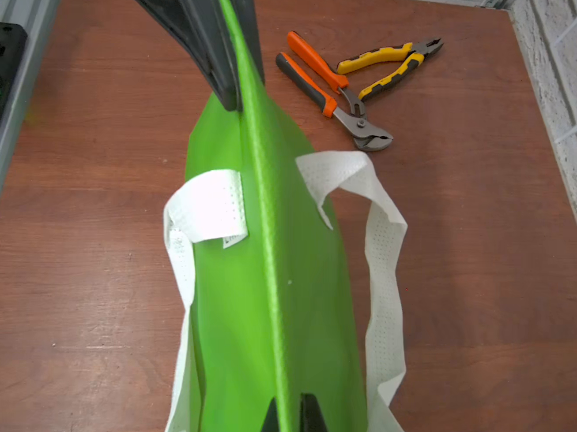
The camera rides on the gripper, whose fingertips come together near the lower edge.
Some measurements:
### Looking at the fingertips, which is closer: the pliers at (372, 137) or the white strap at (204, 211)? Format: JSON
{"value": "white strap"}

